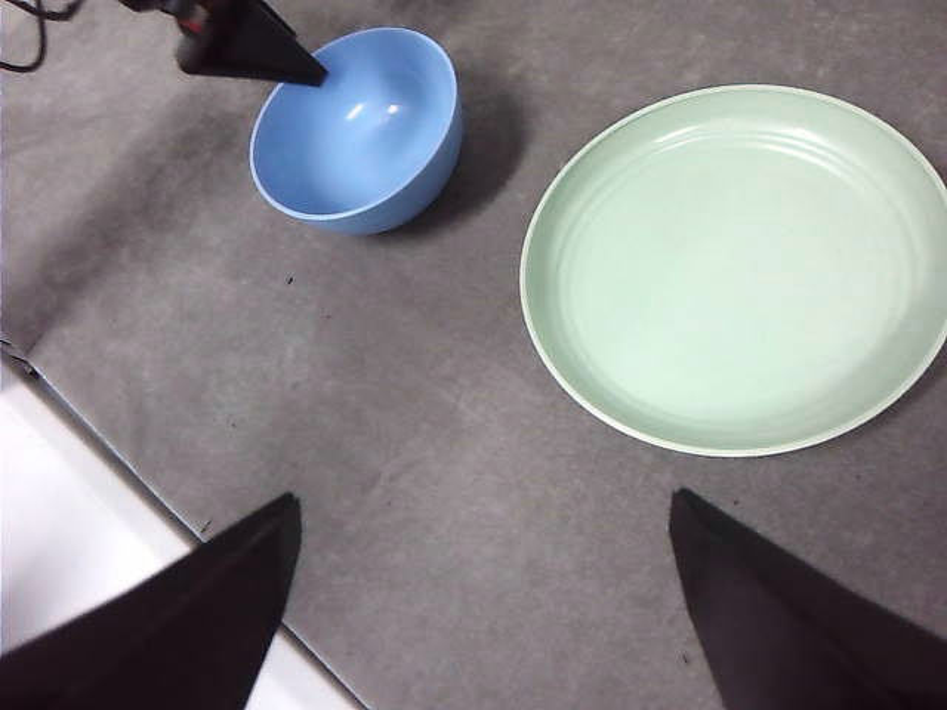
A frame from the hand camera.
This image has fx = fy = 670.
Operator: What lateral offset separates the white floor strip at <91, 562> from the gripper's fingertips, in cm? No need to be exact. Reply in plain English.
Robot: Centering the tool tip on the white floor strip at <91, 562> calls for a sideways translation of 23 cm left.
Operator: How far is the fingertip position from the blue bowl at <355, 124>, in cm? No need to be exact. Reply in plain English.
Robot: Right now, the blue bowl at <355, 124> is 38 cm from the gripper tips.
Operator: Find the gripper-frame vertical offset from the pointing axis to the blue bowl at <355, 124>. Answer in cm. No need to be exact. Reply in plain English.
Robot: The gripper's vertical error to the blue bowl at <355, 124>, expressed in its own frame, is 5 cm up.
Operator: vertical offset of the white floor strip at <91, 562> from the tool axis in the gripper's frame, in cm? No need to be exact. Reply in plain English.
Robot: The up/down move of the end effector in its own frame that lines it up with the white floor strip at <91, 562> is 19 cm down.
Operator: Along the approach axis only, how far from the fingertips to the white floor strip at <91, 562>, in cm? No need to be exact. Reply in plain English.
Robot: The axial distance from the jaws to the white floor strip at <91, 562> is 22 cm.
